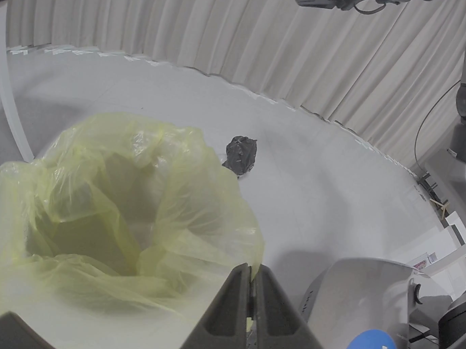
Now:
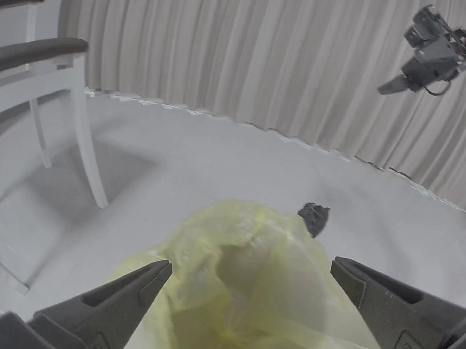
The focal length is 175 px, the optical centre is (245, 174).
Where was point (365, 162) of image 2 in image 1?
[311, 113]
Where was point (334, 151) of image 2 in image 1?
[280, 101]
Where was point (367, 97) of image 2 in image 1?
[317, 48]
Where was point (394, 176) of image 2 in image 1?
[340, 130]
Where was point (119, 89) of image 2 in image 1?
[52, 42]
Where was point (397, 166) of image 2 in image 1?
[344, 121]
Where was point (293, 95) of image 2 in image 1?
[239, 39]
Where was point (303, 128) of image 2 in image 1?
[248, 75]
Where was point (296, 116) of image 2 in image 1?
[241, 61]
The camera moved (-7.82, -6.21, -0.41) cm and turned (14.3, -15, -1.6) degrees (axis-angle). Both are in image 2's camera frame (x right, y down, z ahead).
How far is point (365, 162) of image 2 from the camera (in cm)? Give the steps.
In image 1: (311, 113)
Lens distortion: too large to triangulate
Depth ≈ 139.3 cm
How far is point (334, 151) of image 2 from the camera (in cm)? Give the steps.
In image 1: (280, 101)
Lens distortion: too large to triangulate
Depth ≈ 137.2 cm
